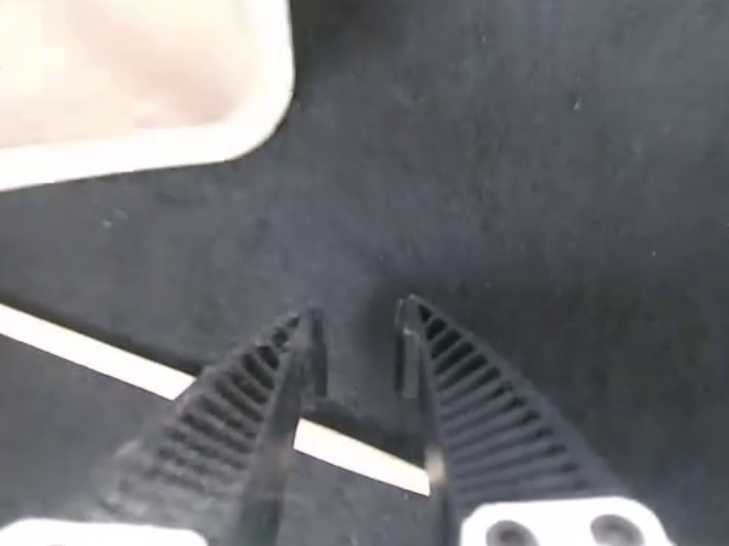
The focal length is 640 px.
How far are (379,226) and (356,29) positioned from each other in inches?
1.71

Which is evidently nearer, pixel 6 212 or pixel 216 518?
pixel 216 518

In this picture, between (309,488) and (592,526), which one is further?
(309,488)

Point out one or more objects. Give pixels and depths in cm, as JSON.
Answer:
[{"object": "basket wall", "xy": [256, 125], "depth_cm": 14.1}]

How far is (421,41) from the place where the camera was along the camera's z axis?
0.135 m

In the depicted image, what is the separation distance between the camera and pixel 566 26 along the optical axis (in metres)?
0.128

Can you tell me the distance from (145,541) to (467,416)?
0.047 meters

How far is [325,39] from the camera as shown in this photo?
13.9 centimetres

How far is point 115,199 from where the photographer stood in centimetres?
14.9

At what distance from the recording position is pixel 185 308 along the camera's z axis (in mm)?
146

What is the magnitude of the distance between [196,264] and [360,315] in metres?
0.039

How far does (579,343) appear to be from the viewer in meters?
0.128

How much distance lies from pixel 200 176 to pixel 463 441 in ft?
0.283

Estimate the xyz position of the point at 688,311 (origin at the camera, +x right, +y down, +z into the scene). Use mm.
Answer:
(62, 7, 123)

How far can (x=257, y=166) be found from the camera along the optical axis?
0.142m

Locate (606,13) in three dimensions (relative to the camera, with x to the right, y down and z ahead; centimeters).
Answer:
(4.9, -5.2, 12.7)

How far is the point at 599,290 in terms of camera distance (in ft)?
0.416

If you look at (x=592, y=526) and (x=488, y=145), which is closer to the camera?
(x=592, y=526)
